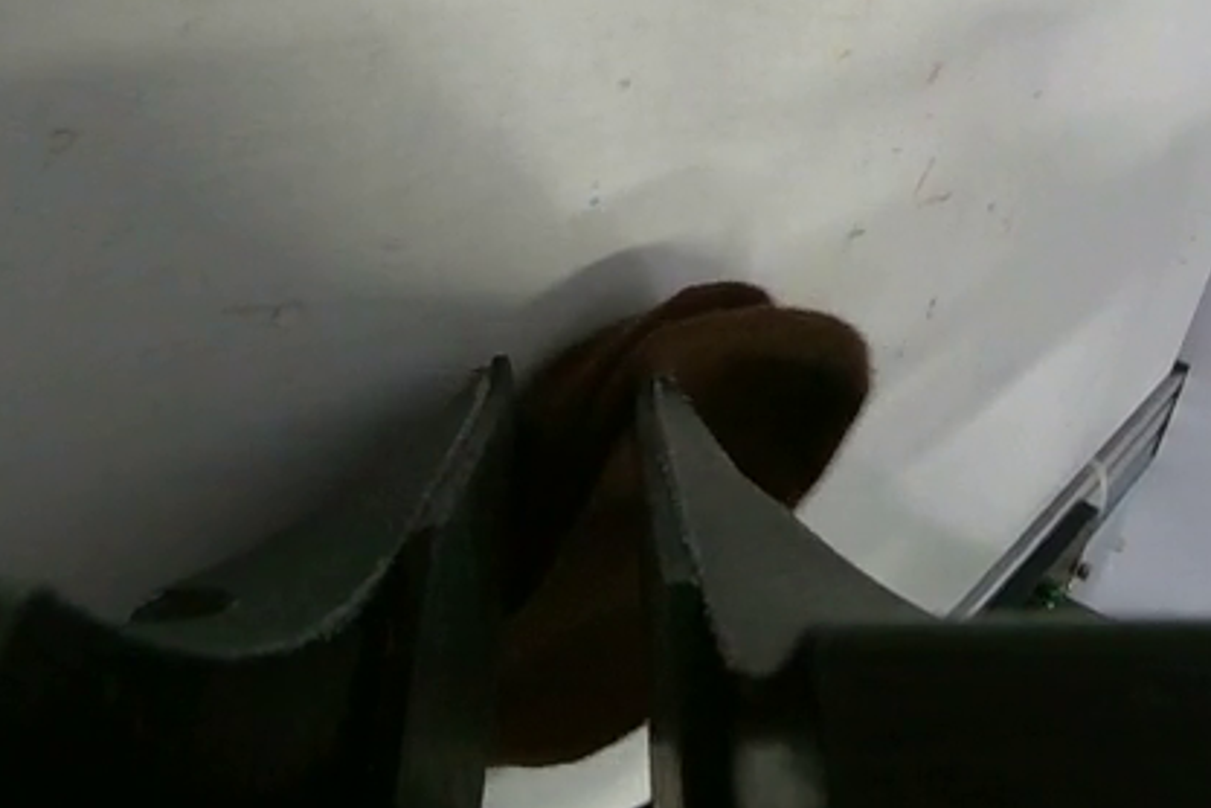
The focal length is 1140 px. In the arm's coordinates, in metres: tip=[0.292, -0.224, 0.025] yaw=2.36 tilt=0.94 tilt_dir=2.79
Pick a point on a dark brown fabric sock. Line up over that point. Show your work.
Dark brown fabric sock: pixel (776, 376)
Where the gripper would land: (488, 350)
Gap right in the picture ≈ 0.036 m
Gap up in the picture ≈ -0.014 m
Picture right, in the arm's axes = (cos(yaw), sin(yaw)) = (cos(2.36), sin(2.36)) = (-0.710, 0.704)
Picture up, in the arm's axes = (-sin(yaw), cos(yaw)) = (-0.704, -0.710)
Move = gap right × picture right + gap up × picture up = 0.036 × (-0.710, 0.704) + (-0.014) × (-0.704, -0.710) = (-0.016, 0.035) m
Target = tip + move = (0.292, -0.224) + (-0.016, 0.035) = (0.276, -0.189) m
Distance to move = √((-0.016)² + 0.035²) = 0.038 m
Lined up before the move (within 0.02 m)? 0.038 ≥ 0.02, so no
